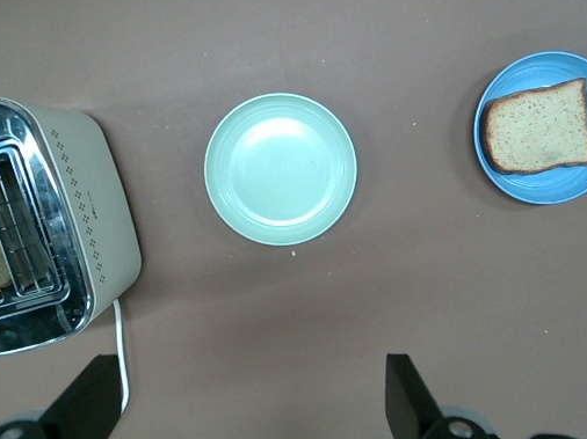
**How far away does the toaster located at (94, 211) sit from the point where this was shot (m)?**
0.491

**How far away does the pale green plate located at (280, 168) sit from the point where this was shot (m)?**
0.600

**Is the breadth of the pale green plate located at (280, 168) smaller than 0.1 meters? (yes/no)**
No

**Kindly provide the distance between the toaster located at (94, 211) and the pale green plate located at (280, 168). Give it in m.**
0.236

